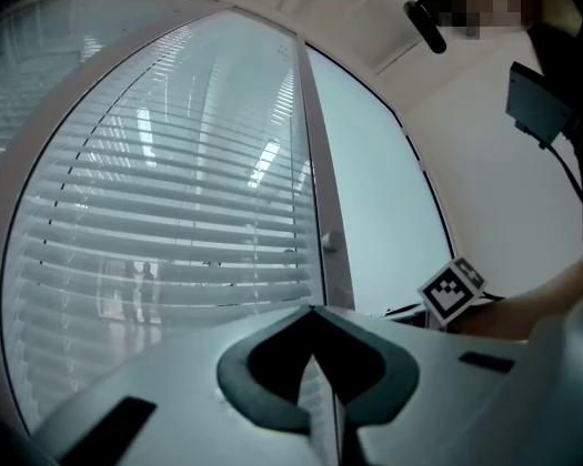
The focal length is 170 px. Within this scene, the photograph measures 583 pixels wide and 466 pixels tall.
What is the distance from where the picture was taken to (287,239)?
0.229m

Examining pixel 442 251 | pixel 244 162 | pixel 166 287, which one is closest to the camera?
pixel 166 287

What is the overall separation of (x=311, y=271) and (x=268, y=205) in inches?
4.28

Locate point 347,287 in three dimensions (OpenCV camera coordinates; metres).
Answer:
(0.080, 0.082, 0.234)

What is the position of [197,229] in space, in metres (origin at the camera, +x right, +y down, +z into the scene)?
(-0.106, -0.003, 0.179)

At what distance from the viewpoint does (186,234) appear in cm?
17.1

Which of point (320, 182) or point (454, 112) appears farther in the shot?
point (454, 112)

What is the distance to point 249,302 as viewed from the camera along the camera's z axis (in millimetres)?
179

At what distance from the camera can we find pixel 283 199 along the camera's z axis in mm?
246

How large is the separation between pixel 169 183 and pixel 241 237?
0.358 feet

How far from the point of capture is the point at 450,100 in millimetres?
640

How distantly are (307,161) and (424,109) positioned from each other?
1297 millimetres

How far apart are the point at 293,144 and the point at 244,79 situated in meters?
0.209

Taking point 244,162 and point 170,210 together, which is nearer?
point 170,210

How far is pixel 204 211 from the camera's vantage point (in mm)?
189

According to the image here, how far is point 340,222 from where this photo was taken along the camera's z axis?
272 mm

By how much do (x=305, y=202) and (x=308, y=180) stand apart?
0.044 meters

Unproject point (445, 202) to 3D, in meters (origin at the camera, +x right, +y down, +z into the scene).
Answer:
(0.879, -0.166, 0.716)

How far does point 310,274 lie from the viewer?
0.228 metres

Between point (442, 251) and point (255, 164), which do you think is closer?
point (255, 164)

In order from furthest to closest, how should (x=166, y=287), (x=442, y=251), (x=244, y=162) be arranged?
(x=442, y=251) > (x=244, y=162) > (x=166, y=287)

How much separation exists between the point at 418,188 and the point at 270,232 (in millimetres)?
842

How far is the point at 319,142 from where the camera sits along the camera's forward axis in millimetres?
315
